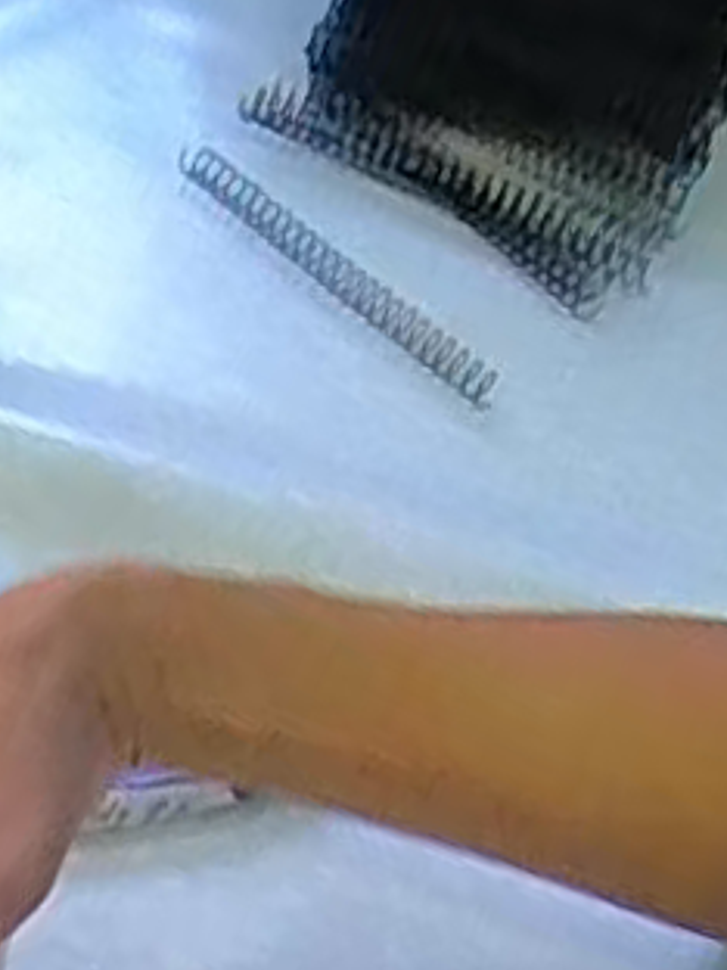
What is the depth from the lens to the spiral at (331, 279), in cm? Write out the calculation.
Edges: (182, 152), (492, 394)
Physical size across the view ~ 13.4 cm
Size in pixels = sqrt((492 - 182)**2 + (394 - 152)**2) = 393 px
Focal length ~ 1770 px
Distance from the camera = focal length * physical size / size in pixels = 1770 * 13.4 / 393 = 60.4 cm
